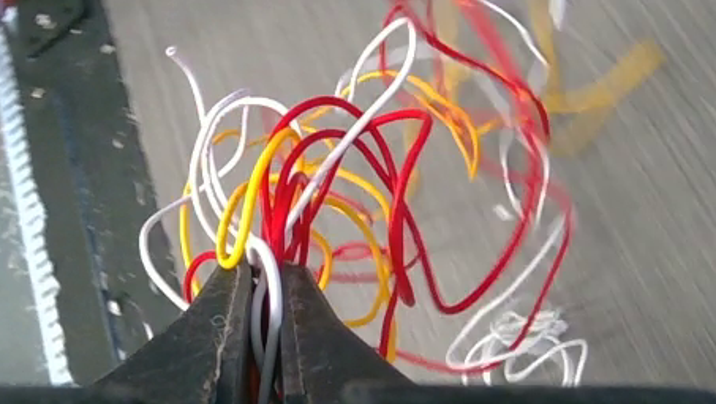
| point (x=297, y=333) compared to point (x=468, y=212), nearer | point (x=297, y=333) |
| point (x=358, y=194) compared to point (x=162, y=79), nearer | point (x=358, y=194) |
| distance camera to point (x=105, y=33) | 45.9cm |
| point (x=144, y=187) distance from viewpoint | 42.5cm |
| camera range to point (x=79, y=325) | 43.3cm |
